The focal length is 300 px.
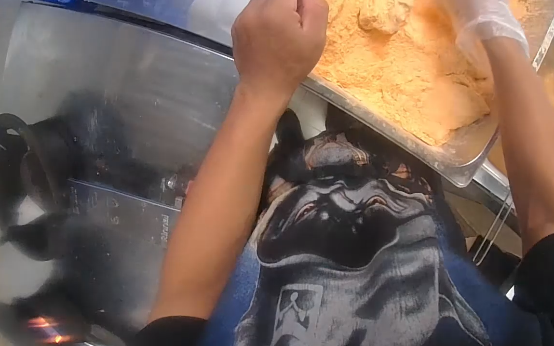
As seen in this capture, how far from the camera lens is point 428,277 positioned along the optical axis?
0.385ft

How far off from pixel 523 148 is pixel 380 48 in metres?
0.252

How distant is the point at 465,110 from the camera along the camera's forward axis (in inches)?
13.72

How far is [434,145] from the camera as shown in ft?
1.278

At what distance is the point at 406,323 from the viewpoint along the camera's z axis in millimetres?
94

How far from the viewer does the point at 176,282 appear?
27.2 centimetres

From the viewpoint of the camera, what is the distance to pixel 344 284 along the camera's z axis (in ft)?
0.480

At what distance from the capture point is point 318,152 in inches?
15.02

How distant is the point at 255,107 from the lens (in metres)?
0.282

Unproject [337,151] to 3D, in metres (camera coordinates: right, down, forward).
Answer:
(0.075, -0.028, 0.369)

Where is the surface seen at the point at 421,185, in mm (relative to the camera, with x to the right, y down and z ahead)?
(187, 14, 352)

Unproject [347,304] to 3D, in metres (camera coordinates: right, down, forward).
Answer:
(0.033, 0.064, 0.131)

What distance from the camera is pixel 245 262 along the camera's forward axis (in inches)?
10.24
